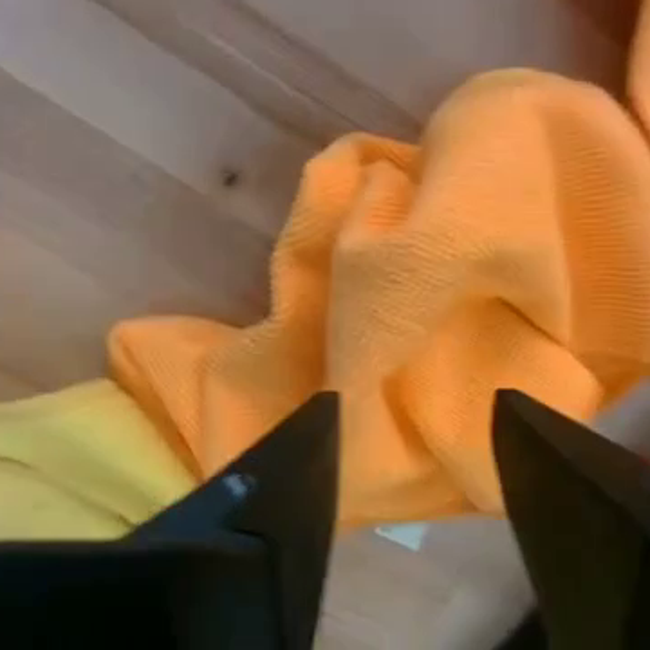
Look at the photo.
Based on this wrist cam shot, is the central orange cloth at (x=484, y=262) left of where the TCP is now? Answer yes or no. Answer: No.
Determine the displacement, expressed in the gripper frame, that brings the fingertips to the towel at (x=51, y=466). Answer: Left 12.1 centimetres, down 6.0 centimetres and forward 7.2 centimetres.
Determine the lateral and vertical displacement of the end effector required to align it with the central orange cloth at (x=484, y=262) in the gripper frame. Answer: Right 1.4 centimetres and up 2.1 centimetres.
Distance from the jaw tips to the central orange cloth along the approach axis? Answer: 3.5 centimetres.
